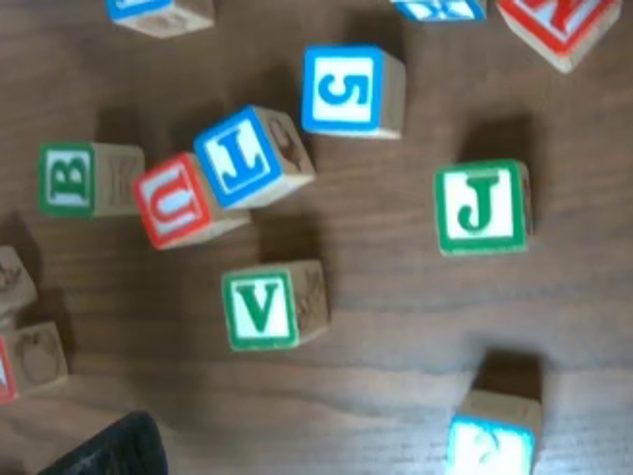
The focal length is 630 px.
[INFO] far object pixel (x=292, y=124) vs pixel (x=558, y=60): pixel (x=292, y=124)
[INFO] closer to viewer pixel (x=305, y=466) vs pixel (x=469, y=307): pixel (x=469, y=307)
[INFO] pixel (x=558, y=60) distance from pixel (x=246, y=22) (m): 0.136
